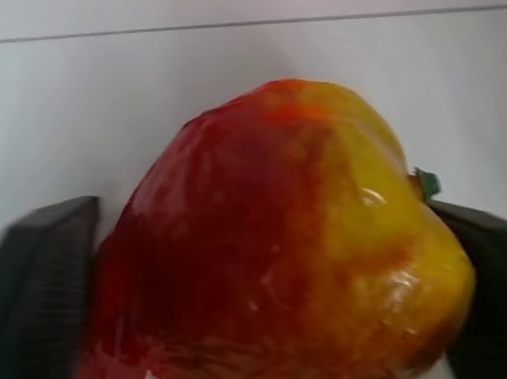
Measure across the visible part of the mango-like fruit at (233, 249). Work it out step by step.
Physical span ≈ 5.5 cm
Edges: (100, 249), (461, 249)
Span in the image = 461 - 100 = 361 px
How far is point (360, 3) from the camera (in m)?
0.167
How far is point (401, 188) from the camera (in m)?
0.073
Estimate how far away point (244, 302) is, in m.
0.068
